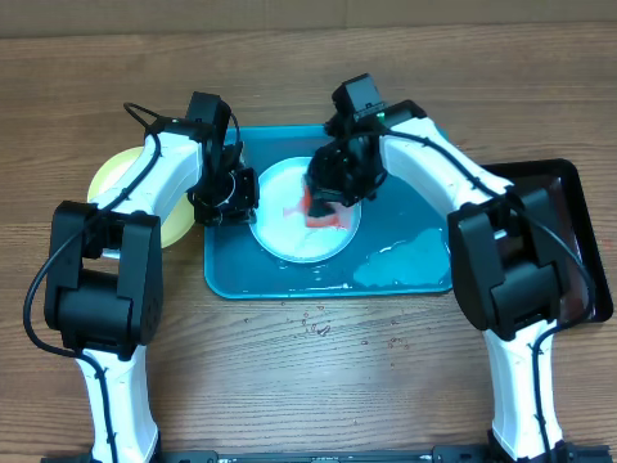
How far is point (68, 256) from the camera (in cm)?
52.3
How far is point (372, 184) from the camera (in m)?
0.891
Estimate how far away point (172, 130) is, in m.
0.689
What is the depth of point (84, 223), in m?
0.518
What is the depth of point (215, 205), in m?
0.832
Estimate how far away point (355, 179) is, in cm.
83.0
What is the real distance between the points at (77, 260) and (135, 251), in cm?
5.4
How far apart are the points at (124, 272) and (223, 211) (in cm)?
34.3
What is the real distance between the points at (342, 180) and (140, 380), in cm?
39.7
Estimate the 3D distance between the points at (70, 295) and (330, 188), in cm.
43.2
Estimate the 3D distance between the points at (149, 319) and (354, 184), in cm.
40.1
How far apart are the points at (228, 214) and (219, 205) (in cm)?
2.4
